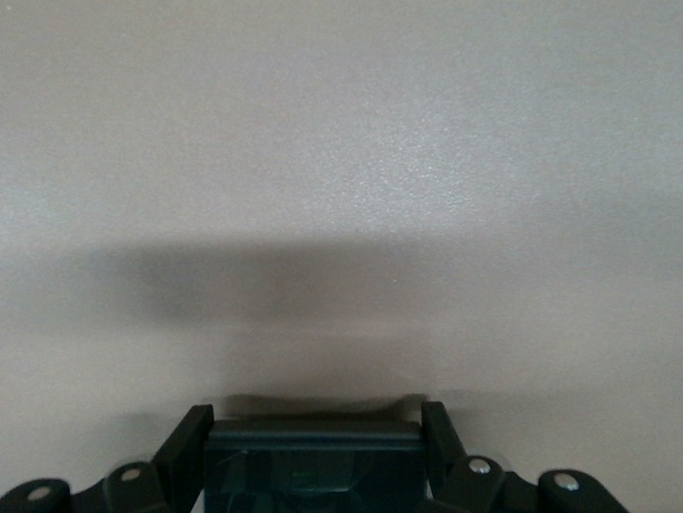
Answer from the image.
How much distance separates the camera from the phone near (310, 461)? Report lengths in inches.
5 inches.
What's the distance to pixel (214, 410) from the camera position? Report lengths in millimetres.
150 millimetres.
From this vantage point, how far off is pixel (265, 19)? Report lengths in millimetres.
140 millimetres.
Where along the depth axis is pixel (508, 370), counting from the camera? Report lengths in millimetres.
147 millimetres.
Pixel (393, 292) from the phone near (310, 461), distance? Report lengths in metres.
0.06 metres.
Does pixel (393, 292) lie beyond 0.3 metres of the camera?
Nope.
